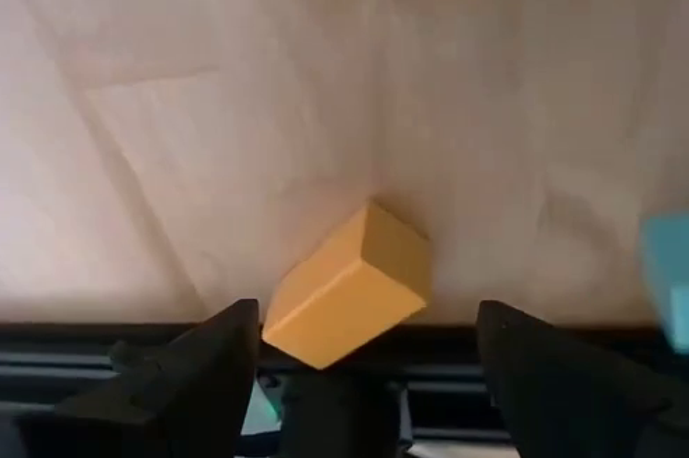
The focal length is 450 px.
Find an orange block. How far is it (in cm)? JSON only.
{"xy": [347, 286], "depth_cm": 14.5}
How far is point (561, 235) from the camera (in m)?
0.15
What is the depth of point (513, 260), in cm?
16.5
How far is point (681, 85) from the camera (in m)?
0.11
